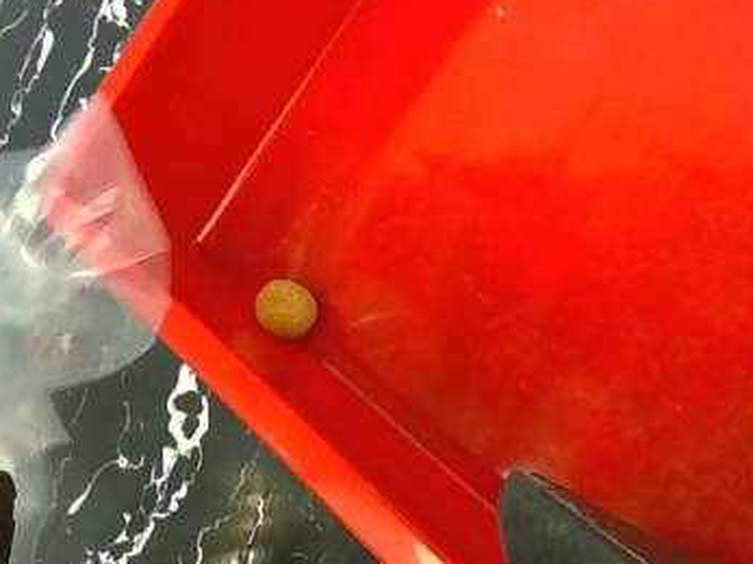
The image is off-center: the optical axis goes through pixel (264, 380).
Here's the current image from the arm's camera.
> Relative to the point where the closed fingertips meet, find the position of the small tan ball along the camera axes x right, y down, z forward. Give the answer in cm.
[0.9, -4.7, 17.4]
